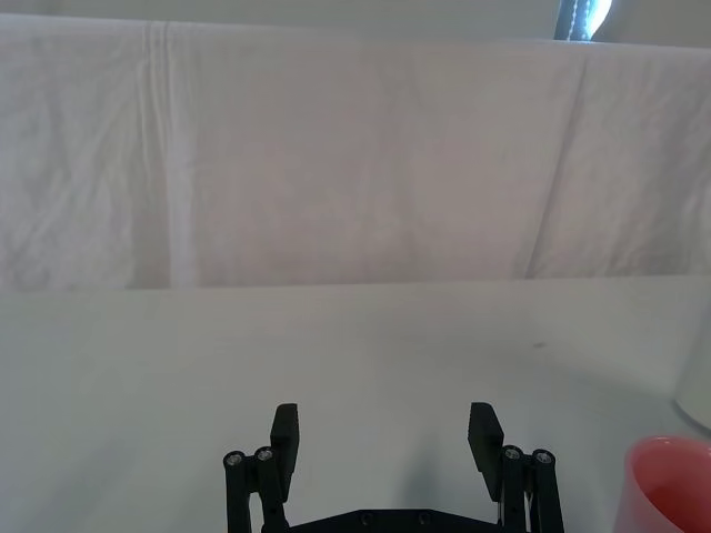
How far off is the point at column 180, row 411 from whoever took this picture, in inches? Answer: ~14.3in
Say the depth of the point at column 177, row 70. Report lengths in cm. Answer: ~48.3cm
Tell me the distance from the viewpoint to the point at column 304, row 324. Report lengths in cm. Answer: ~48.6cm
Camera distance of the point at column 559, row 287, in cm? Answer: ~58.8cm
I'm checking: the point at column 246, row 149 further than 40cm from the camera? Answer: yep
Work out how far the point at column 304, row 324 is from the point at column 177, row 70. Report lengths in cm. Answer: ~31.5cm
